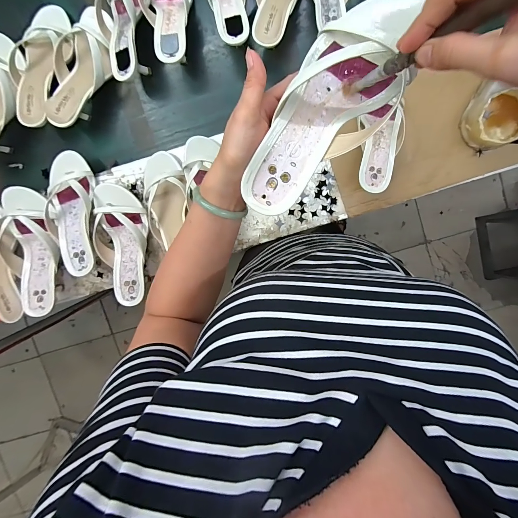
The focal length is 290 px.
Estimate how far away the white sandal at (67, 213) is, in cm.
54.4
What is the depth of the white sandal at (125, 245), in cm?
54.9
